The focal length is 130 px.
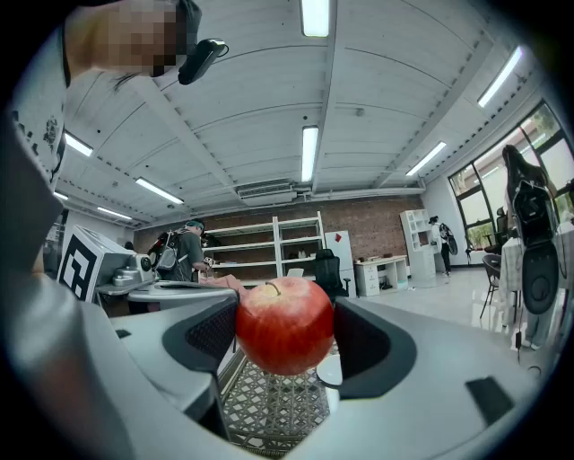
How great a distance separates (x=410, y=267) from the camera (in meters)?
2.58

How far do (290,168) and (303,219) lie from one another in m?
1.02

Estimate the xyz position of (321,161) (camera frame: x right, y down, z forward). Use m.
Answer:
(0.567, -1.135, 2.100)

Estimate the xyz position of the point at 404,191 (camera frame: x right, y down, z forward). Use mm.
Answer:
(3121, -982, 2865)

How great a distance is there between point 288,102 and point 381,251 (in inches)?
134.15

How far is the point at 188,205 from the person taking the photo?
10.018 feet

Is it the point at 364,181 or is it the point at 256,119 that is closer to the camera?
the point at 256,119

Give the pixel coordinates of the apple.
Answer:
(284,324)

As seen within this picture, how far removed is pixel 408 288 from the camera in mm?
1997

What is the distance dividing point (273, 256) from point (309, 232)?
999 millimetres

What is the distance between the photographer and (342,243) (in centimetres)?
253.4

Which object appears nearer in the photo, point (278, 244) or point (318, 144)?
point (318, 144)

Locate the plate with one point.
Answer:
(331, 370)

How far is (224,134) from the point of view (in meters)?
1.49

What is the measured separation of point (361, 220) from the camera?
3074 millimetres

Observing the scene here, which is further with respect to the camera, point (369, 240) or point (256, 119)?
point (369, 240)

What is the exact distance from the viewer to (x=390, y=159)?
2235mm

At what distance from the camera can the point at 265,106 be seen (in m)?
1.21

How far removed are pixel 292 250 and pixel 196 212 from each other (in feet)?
9.21
